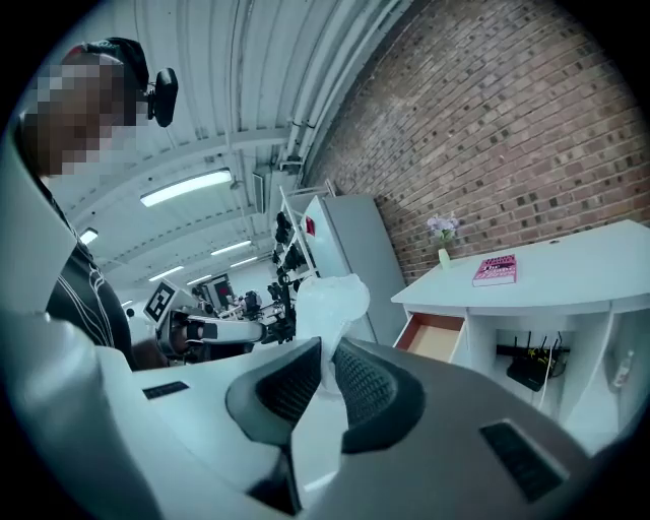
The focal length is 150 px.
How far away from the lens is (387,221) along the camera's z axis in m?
1.46

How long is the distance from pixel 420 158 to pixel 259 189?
2.70 m

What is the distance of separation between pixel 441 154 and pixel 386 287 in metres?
1.14

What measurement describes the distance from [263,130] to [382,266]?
2.42 meters

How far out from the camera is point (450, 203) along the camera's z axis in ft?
2.86

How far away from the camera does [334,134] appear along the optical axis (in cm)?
165.0

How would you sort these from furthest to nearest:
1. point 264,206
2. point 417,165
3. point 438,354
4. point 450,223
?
point 264,206 → point 417,165 → point 450,223 → point 438,354

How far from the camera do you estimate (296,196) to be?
1.80m

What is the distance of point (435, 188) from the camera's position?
0.93 meters

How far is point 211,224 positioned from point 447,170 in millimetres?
4349

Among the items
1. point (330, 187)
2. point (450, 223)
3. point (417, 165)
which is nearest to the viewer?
point (450, 223)

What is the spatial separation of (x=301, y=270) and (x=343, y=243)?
1369mm

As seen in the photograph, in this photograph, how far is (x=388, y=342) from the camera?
1214mm

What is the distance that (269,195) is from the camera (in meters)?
3.00

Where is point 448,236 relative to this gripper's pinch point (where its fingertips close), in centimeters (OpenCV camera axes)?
(76.8, -20.7, 67.4)

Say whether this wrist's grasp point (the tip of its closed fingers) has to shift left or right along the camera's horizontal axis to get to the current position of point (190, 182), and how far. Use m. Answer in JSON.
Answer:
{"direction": "left", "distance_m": 1.799}

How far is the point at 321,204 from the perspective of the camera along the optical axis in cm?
116.4

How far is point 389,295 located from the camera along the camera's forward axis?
129.6 centimetres

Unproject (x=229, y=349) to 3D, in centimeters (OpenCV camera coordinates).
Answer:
(-12.5, 11.7, 16.6)

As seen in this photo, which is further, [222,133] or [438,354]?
[222,133]

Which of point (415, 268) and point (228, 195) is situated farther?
point (228, 195)

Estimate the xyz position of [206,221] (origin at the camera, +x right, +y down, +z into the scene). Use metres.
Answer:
(-2.873, -0.970, 3.168)

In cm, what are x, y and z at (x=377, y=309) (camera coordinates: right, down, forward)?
(44.9, 40.3, 121.6)

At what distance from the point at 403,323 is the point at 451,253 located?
774mm

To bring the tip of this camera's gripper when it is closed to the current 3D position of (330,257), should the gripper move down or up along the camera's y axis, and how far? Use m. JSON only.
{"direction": "up", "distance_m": 0.086}

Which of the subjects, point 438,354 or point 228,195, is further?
point 228,195

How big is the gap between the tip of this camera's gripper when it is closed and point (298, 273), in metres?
2.45
